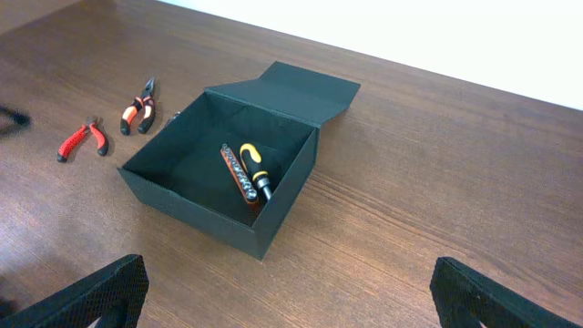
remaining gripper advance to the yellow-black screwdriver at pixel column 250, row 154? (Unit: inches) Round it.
13 in or so.
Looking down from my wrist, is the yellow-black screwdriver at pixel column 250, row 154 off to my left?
yes
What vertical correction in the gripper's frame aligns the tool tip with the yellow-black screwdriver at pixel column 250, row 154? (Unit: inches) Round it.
It's 4 in down.
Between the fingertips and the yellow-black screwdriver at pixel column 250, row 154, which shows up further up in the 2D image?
The yellow-black screwdriver at pixel column 250, row 154 is further up in the 2D image.
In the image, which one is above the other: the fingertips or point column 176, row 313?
In the image, the fingertips are above point column 176, row 313.
